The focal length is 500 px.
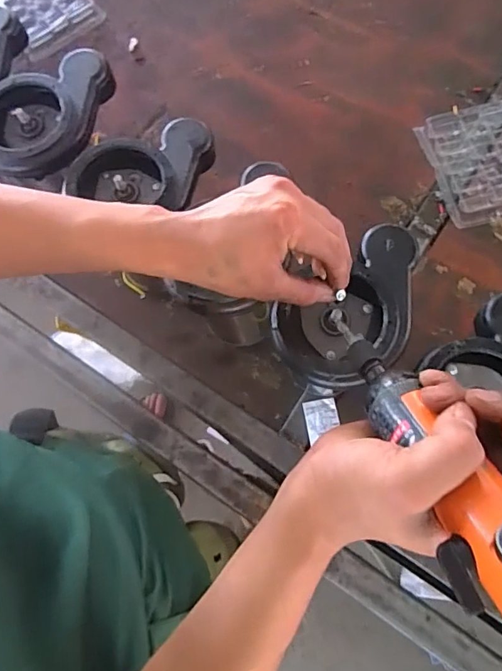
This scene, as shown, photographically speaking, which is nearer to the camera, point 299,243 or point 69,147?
point 299,243

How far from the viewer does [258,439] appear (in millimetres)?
607

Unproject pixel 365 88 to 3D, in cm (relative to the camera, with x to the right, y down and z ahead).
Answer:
(17.7, -38.1, 73.1)

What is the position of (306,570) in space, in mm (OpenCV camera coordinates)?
(30, 122, 267)

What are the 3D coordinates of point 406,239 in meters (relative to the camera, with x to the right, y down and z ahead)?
(0.149, -0.093, 0.461)

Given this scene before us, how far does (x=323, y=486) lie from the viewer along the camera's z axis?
258 millimetres

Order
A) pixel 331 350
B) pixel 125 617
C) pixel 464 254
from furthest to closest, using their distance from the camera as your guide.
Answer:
pixel 464 254
pixel 331 350
pixel 125 617

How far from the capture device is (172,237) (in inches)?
12.68

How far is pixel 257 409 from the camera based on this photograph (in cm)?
61.3

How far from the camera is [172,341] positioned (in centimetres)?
66.0

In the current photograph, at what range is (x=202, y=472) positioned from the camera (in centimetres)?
59.8

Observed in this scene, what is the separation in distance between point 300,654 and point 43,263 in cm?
132.4

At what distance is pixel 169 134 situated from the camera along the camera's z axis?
525 mm

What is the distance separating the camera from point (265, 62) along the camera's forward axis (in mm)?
776

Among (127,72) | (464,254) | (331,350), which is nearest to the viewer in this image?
(331,350)

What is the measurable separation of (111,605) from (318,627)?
1.134m

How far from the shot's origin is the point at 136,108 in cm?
75.5

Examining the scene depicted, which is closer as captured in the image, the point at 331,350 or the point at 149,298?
the point at 331,350

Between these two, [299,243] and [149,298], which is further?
[149,298]

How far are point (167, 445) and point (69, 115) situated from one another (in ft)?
1.276

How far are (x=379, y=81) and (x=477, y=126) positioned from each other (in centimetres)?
16.4

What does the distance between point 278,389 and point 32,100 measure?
43.7cm

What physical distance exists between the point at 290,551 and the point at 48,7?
91.6 centimetres
